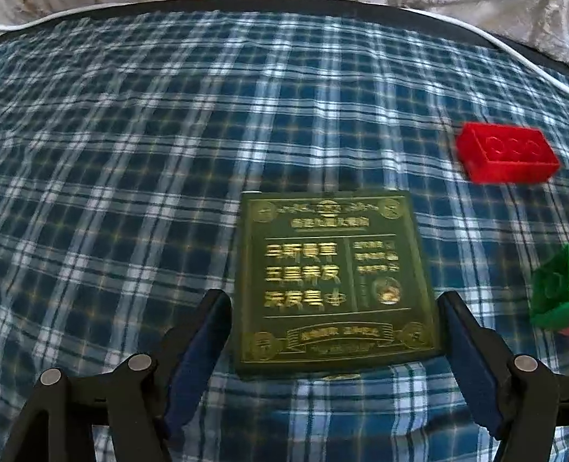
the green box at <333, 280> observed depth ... 10.6 cm
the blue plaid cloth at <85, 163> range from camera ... 17.0 cm
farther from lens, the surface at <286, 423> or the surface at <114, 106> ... The surface at <114, 106>
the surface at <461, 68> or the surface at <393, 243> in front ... The surface at <393, 243>
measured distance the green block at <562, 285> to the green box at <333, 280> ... 10.5 cm
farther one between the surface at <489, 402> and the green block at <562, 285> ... The green block at <562, 285>
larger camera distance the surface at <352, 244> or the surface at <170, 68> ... The surface at <170, 68>
